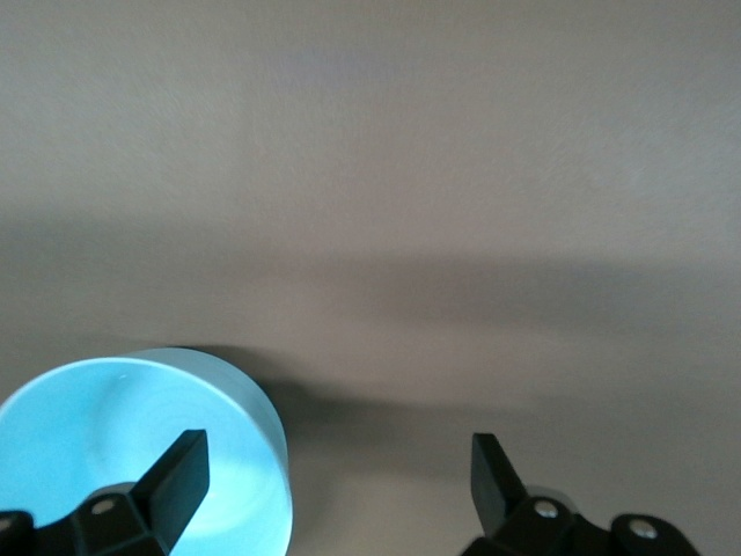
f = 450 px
[request] Is the blue bowl near column 88, row 425 right of the gripper or left of it?
[reply] left
[request] Forward distance along the approach axis, fingertips to the blue bowl near column 88, row 425? A rough figure will do.
[reply] ~4 centimetres
